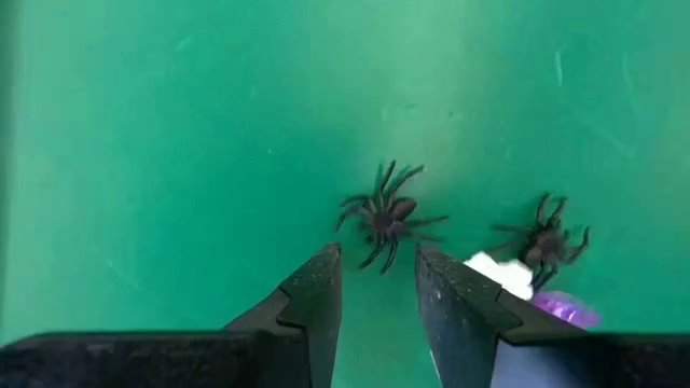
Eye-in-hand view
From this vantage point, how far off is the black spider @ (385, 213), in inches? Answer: 4.3 inches.
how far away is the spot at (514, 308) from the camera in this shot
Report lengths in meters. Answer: 0.066 meters.
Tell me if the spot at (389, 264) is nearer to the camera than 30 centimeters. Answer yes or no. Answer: Yes.
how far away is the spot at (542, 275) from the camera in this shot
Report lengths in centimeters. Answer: 11.8 centimeters.
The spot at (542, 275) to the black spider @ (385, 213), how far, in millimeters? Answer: 59 millimeters.
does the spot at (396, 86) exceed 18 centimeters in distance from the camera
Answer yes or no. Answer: No.
